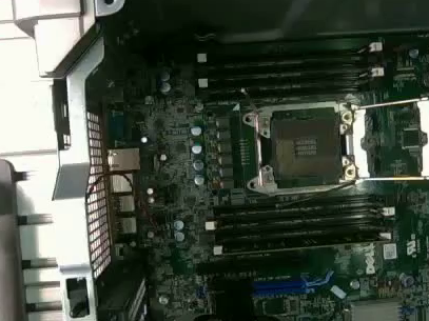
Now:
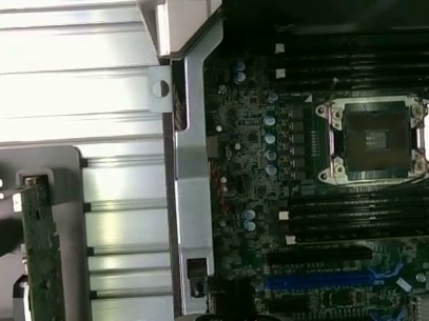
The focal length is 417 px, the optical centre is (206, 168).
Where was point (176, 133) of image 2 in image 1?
[61, 152]
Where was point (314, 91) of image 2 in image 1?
[241, 99]
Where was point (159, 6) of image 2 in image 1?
[35, 26]
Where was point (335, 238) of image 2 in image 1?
[264, 247]
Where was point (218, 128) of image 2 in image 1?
[144, 140]
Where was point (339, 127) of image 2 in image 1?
[268, 135]
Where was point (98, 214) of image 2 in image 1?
[35, 226]
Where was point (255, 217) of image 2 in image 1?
[184, 227]
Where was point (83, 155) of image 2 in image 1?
[16, 168]
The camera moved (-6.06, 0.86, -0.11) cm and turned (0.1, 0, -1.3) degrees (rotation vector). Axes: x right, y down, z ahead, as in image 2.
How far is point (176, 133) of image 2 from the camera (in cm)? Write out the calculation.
Match in image 1: (61, 152)
Lens distortion: small
With the camera's turn undone = (61, 152) rotated by (-0.1, 0, 1.3) degrees = (61, 149)
Disparity in x = 61 - 176 = -115 px
Pixels from centre = 61 - 206 = -145 px
Depth = (focal length * move right - pixels from centre * move ahead) / disparity = (417 * (-6.06) - (-145) * (-0.11)) / (-115) = (-2527.02 - 15.95) / (-115) = -2542.97 / (-115) = 22.1 cm
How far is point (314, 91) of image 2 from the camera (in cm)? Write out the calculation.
Match in image 1: (241, 99)
Lens distortion: small
With the camera's turn undone = (241, 99) rotated by (-0.1, 0, 1.3) degrees = (243, 101)
Disparity in x = 243 - 314 = -71 px
Pixels from centre = 243 - 206 = 37 px
Depth = (focal length * move right - pixels from centre * move ahead) / disparity = (417 * (-6.06) - 37 * (-0.11)) / (-71) = (-2527.02 - (-4.07)) / (-71) = -2522.95 / (-71) = 35.5 cm
